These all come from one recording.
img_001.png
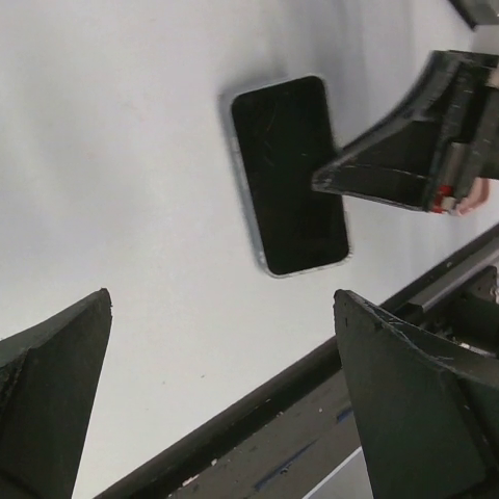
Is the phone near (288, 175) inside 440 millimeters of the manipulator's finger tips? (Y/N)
Y
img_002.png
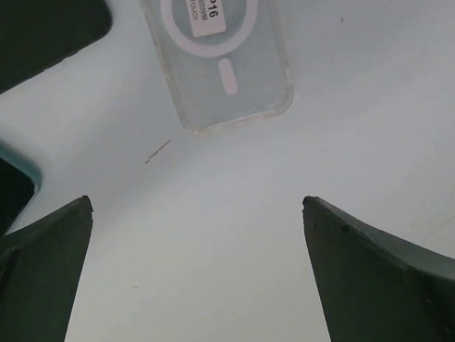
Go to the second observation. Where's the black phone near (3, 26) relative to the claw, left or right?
Left
